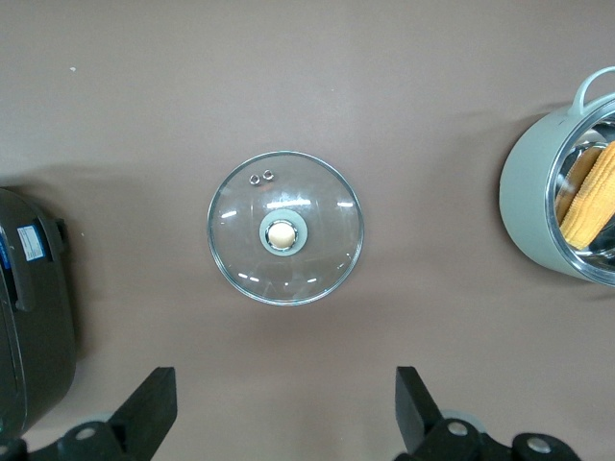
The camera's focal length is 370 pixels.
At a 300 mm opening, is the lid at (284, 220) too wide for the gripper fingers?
no

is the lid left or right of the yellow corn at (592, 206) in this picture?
left

